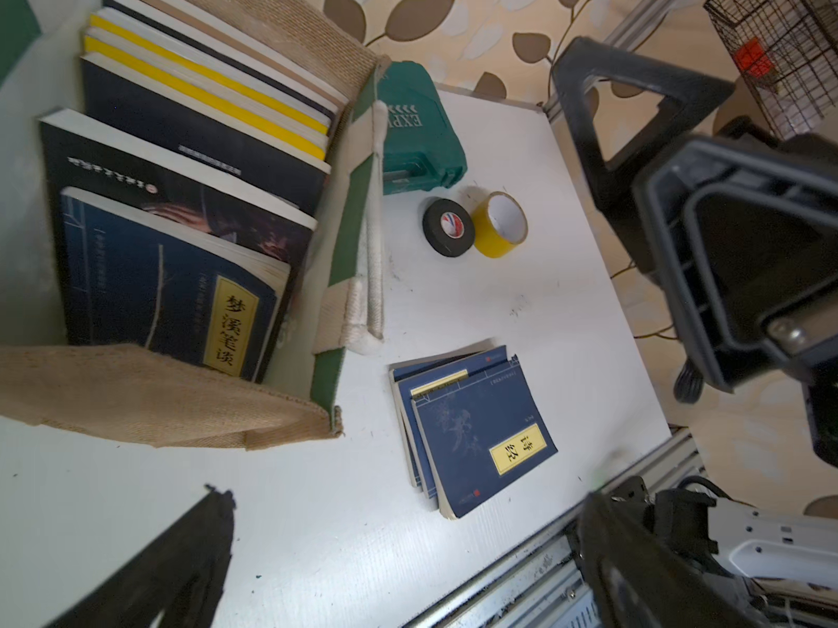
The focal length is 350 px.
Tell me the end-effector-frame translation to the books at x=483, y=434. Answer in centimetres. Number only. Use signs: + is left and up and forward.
[-9.6, -23.6, 26.3]
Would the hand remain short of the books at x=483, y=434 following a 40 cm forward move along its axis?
Nope.
